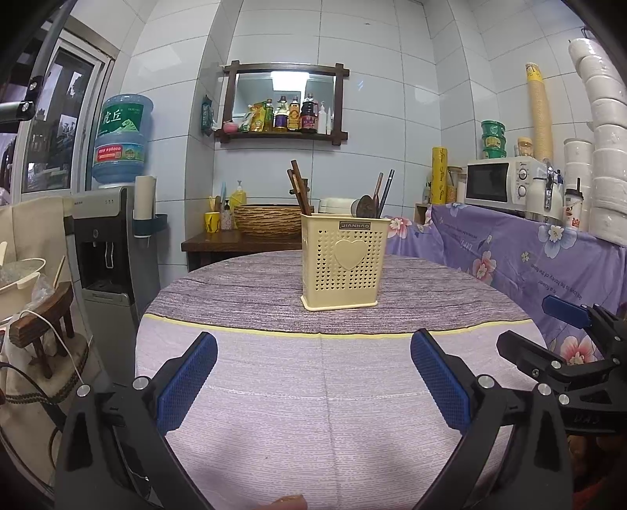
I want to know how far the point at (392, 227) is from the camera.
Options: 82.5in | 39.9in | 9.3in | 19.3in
39.9in
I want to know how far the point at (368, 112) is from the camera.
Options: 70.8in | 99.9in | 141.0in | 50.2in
50.2in
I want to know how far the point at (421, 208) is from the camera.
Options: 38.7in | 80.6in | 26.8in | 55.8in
55.8in
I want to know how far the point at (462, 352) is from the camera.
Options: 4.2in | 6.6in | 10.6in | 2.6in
10.6in
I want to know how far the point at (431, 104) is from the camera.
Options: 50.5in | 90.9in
50.5in
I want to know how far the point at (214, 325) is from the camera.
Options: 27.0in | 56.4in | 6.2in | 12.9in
12.9in
